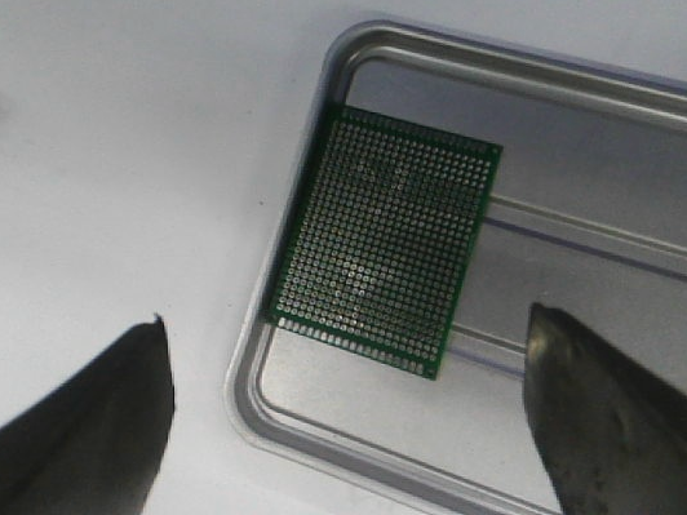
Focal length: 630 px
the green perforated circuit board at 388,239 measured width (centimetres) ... 6.3
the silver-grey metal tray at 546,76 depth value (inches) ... 8.4
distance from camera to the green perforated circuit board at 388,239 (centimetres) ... 21.7
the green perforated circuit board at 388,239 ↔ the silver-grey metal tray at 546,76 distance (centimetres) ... 7.6
